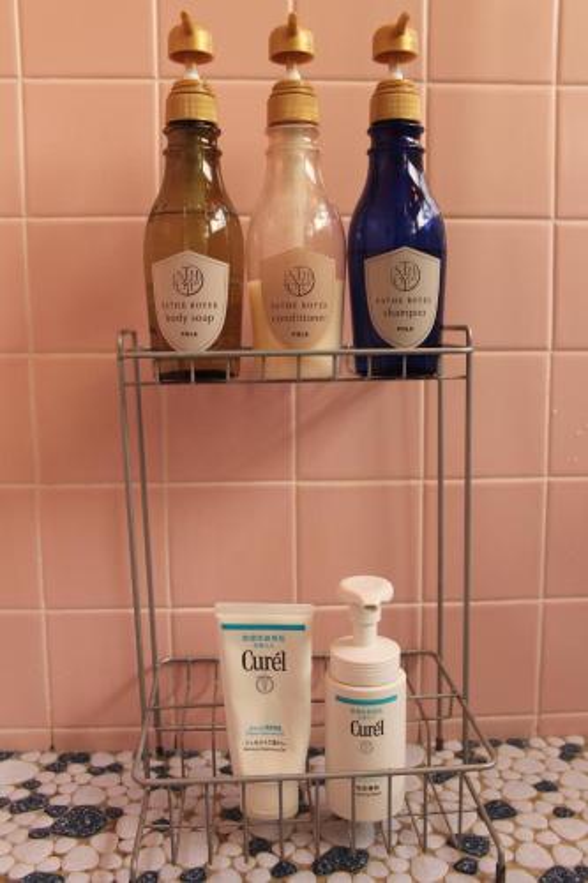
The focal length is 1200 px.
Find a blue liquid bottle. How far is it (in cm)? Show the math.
Position in the image: (398, 226)
Edge pixels: (398, 22), (398, 375)
Size in the image = 375 - 22 = 353 px
Physical size ~ 23.8 cm
Distance = focal length * physical size / size in the image = 1200 * 23.8 / 353 = 80.9 cm
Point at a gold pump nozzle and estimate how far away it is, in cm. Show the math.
Position in the image: (191, 83)
Edge pixels: (188, 13), (193, 119)
Size in the image = sqrt((193 - 188)**2 + (119 - 13)**2) = 106 px
Physical size ~ 7.0 cm
Distance = focal length * physical size / size in the image = 1200 * 7.0 / 106 = 79.2 cm
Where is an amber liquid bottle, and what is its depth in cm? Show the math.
Position in the image: (193, 232)
Edge pixels: (182, 13), (196, 377)
Size in the image = sqrt((196 - 182)**2 + (377 - 13)**2) = 364 px
Physical size ~ 24.6 cm
Distance = focal length * physical size / size in the image = 1200 * 24.6 / 364 = 81.1 cm
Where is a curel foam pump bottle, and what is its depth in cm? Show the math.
Position in the image: (366, 709)
Edge pixels: (366, 576), (366, 820)
Size in the image = 820 - 576 = 244 px
Physical size ~ 16.8 cm
Distance = focal length * physical size / size in the image = 1200 * 16.8 / 244 = 82.6 cm
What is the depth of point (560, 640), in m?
0.981
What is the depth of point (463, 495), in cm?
95.4
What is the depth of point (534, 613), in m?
0.976
